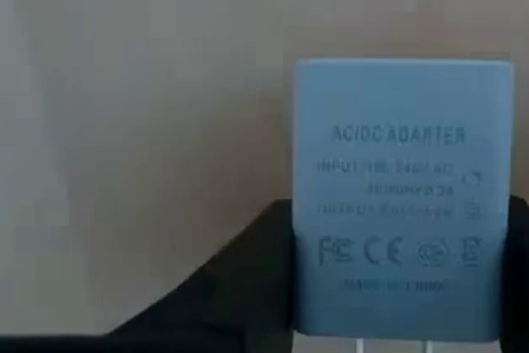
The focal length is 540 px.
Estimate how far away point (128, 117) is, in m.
0.12
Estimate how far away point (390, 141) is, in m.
0.09
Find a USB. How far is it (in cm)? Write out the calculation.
Pixel: (400, 144)
Edges: (398, 338), (405, 58)
Apparent size = sqrt((405 - 398)^2 + (338 - 58)^2) = 280 px
Actual size ≈ 4.5 cm
Distance from the camera = focal length * actual size / apparent size = 540 * 4.5 / 280 = 8.7 cm
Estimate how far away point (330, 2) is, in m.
0.12
